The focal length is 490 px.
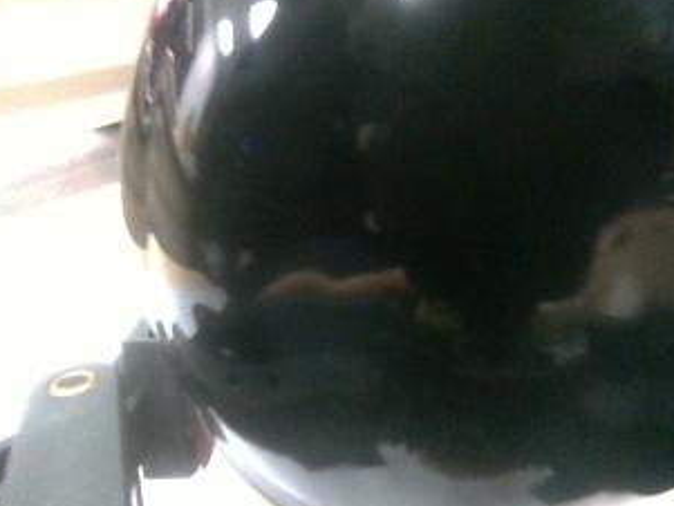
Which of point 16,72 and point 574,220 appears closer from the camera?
point 574,220

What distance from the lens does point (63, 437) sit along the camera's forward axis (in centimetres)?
6.6

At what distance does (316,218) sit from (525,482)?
46mm

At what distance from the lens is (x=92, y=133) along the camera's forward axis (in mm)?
1396

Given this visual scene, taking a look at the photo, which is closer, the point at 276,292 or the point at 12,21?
the point at 276,292

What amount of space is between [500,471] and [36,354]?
21.5cm

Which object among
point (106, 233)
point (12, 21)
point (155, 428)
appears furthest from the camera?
point (12, 21)

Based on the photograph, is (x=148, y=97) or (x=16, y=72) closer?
(x=148, y=97)

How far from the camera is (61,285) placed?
25.1 centimetres

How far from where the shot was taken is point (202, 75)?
57mm

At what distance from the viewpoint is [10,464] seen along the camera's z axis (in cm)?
6.2

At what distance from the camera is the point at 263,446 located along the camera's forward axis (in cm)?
7.4

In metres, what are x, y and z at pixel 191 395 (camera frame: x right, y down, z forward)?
(-0.024, 0.024, 0.082)

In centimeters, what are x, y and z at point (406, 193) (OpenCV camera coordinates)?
(0.7, -0.6, 5.2)

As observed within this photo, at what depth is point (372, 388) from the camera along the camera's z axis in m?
0.062

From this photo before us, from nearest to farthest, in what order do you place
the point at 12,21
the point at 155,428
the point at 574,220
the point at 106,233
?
the point at 574,220 → the point at 155,428 → the point at 106,233 → the point at 12,21

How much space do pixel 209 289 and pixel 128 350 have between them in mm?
29

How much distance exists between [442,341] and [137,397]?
55mm

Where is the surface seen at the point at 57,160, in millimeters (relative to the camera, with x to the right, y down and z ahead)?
(-788, -262, 1369)

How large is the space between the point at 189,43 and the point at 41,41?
1.379m

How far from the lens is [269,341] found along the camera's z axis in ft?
0.209

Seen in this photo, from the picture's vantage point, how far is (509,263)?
2.05 inches

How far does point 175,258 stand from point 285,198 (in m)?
0.021
